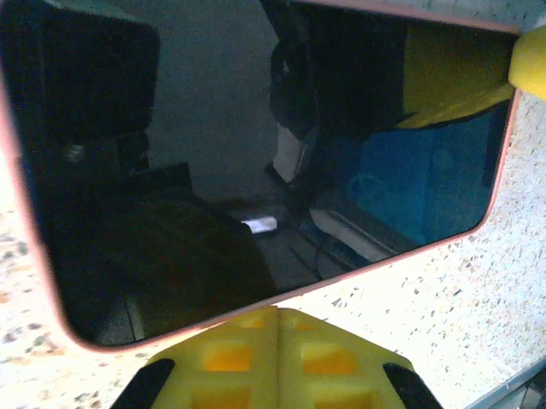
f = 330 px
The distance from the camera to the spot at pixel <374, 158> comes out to 10.2 centimeters.
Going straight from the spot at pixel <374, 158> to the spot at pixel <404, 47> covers 3.3 centimeters.
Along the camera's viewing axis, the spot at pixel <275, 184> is 8.9 centimeters out.
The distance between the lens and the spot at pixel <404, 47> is 9.4 centimeters.
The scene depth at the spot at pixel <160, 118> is 6.6 centimeters.
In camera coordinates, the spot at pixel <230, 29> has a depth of 7.1 centimeters.
